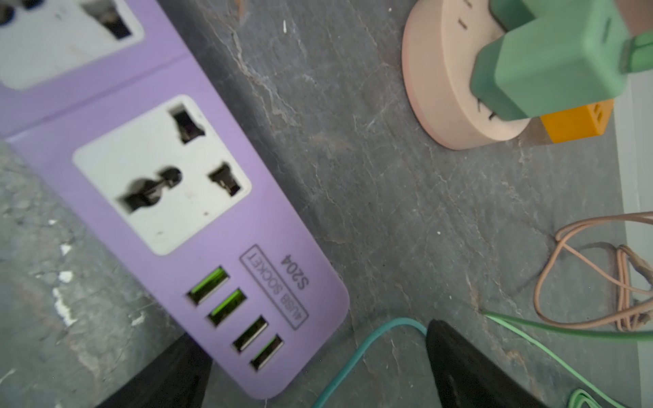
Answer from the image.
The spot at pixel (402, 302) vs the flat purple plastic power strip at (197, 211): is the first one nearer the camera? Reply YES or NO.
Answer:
NO
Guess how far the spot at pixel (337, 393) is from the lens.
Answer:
0.129 meters
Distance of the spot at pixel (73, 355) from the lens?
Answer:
0.082 meters
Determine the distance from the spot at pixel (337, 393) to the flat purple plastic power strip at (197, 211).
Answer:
0.124 meters
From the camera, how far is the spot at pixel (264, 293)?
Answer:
0.079 meters
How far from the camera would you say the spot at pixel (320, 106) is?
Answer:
0.120 meters
